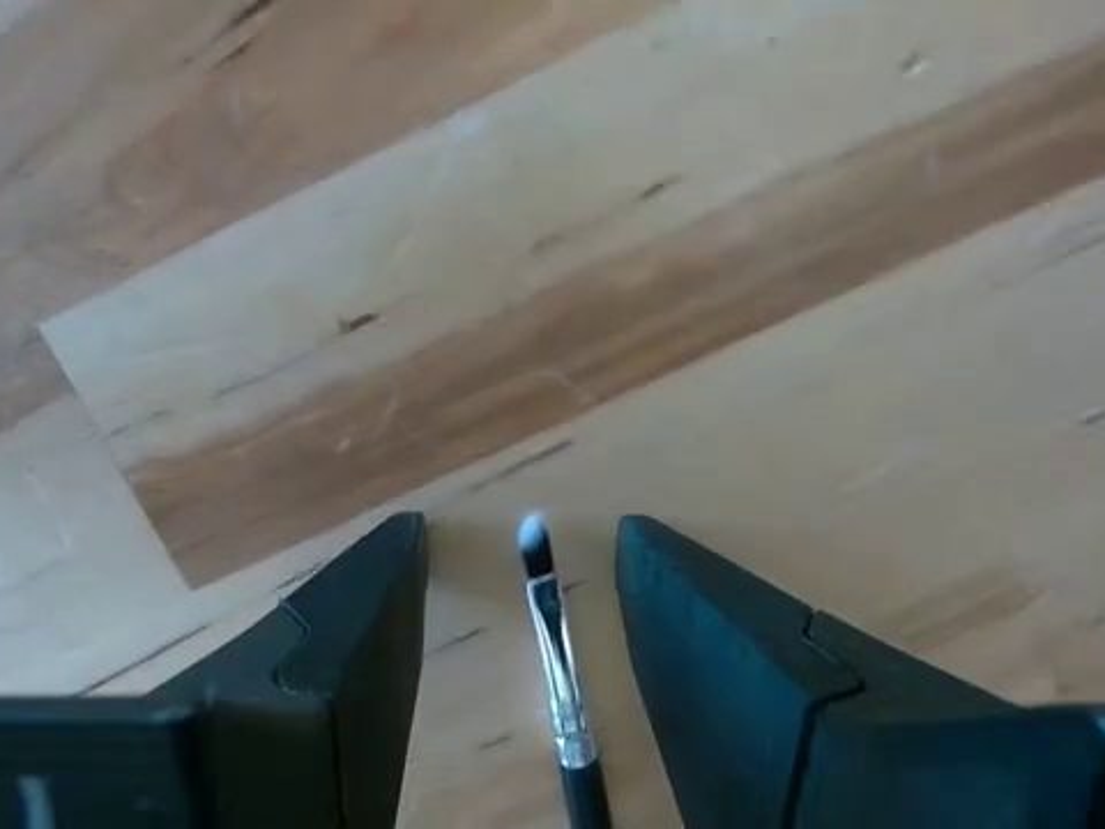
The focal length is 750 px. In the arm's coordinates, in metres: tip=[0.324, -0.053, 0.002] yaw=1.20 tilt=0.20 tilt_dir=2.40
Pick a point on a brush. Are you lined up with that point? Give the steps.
Brush: at (585, 793)
Where the gripper would land: (535, 550)
Gap right in the image ≈ 0.008 m
Gap up in the image ≈ -0.041 m
Image right, in the arm's axes = (cos(yaw), sin(yaw)) = (cos(1.20), sin(1.20)) = (0.362, 0.932)
Image up, in the arm's axes = (-sin(yaw), cos(yaw)) = (-0.932, 0.362)
Move = gap right × image right + gap up × image up = 0.008 × (0.362, 0.932) + (-0.041) × (-0.932, 0.362) = (0.041, -0.007) m
Target = tip + move = (0.324, -0.053) + (0.041, -0.007) = (0.365, -0.060) m
Distance to move = √(0.041² + (-0.007)²) = 0.042 m
Lined up (within 0.02 m)? 0.042 ≥ 0.02, so no
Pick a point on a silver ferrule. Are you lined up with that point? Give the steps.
Silver ferrule: at (544, 597)
Where the gripper would land: (535, 550)
Gap right in the image ≈ 0.001 m
Gap up in the image ≈ -0.007 m
Image right, in the arm's axes = (cos(yaw), sin(yaw)) = (cos(1.20), sin(1.20)) = (0.362, 0.932)
Image up, in the arm's axes = (-sin(yaw), cos(yaw)) = (-0.932, 0.362)
Move = gap right × image right + gap up × image up = 0.001 × (0.362, 0.932) + (-0.007) × (-0.932, 0.362) = (0.007, -0.002) m
Target = tip + move = (0.324, -0.053) + (0.007, -0.002) = (0.331, -0.055) m
Distance to move = √(0.007² + (-0.002)²) = 0.007 m
Lined up (within 0.02 m)? 0.007 < 0.02, so yes
